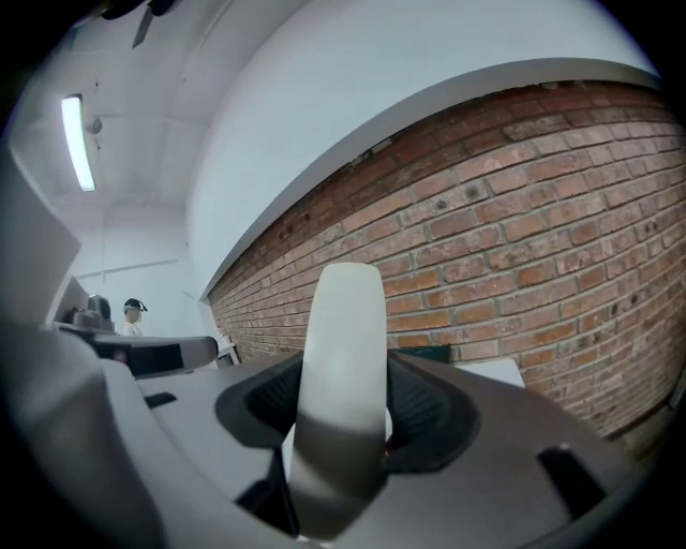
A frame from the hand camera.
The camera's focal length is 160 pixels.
From the viewpoint of this photo, the handset at column 340, row 386 is 7.6 centimetres away.
The z-distance from the camera to point column 386, row 231 is 46.4 centimetres.
The real-world distance between the handset at column 340, row 386 and point column 373, row 272 is approximately 7.8 centimetres.
Point column 437, row 150 has a depth from the camera of 34.0 centimetres.
